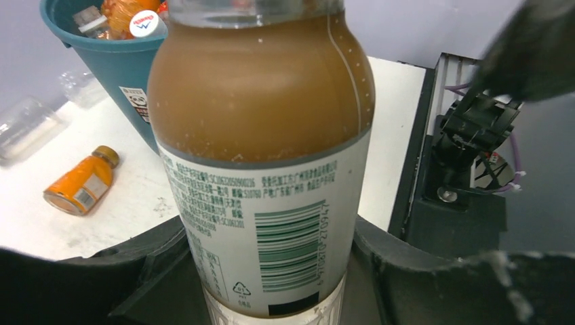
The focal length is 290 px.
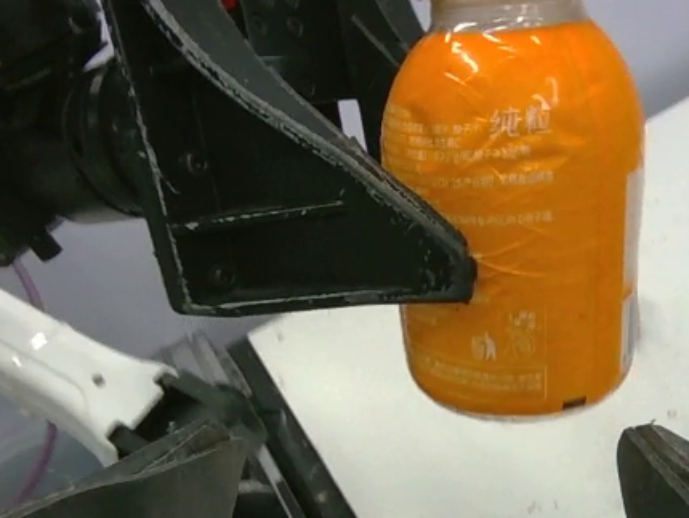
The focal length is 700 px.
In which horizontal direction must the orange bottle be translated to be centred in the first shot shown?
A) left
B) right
B
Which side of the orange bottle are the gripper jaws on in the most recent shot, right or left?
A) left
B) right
A
